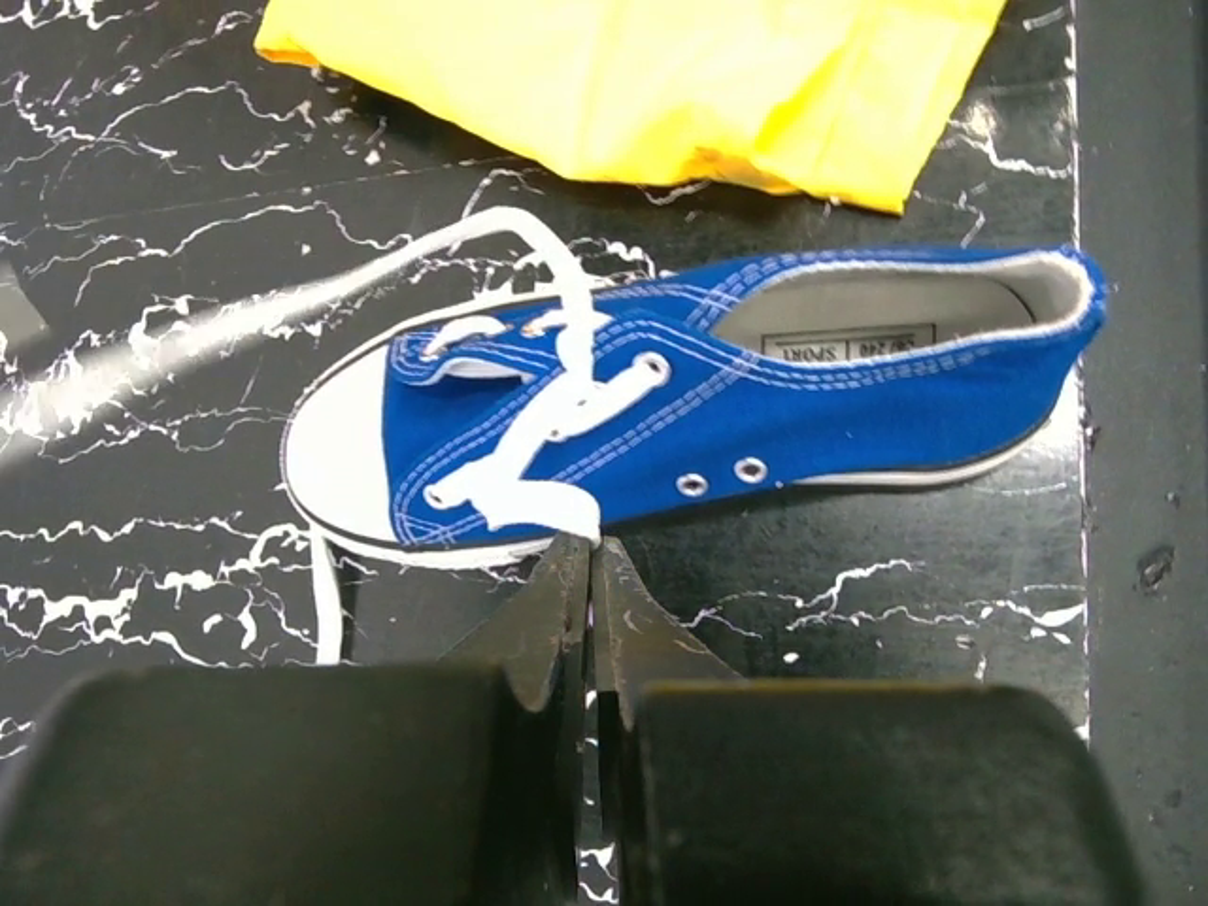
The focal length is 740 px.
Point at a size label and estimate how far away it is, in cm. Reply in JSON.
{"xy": [874, 340], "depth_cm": 21.4}
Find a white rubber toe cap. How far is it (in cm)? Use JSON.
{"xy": [333, 463], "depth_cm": 25.0}
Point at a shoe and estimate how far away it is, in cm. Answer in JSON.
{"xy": [472, 435], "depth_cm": 21.7}
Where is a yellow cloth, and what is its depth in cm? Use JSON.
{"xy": [823, 99], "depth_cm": 22.3}
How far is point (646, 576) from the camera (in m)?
0.250
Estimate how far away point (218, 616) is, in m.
0.314
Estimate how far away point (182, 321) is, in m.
0.339
